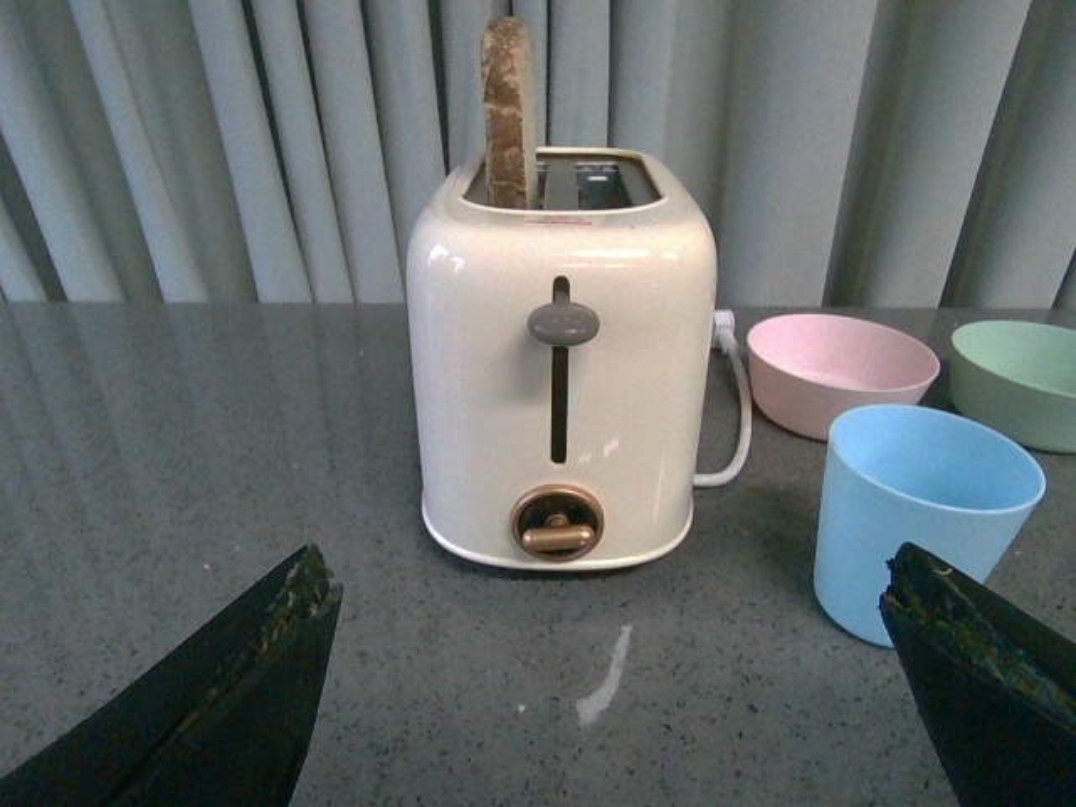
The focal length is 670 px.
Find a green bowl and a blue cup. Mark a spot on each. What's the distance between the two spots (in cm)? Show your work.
Green bowl: pixel (1017, 352), depth ≈ 47.7 cm
Blue cup: pixel (928, 478), depth ≈ 29.8 cm
Gap across the image ≈ 18.5 cm
Depth gap = 47.7 − 29.8 = 17.9 cm
Straight-line distance = √(gap across the image² + depth gap²) = √(18.5² + 17.9²) = 25.7 cm
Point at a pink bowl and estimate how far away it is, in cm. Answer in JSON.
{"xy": [819, 365], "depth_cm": 48.8}
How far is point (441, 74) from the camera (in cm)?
53.3
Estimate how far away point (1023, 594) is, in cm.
30.8
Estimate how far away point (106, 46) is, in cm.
51.2
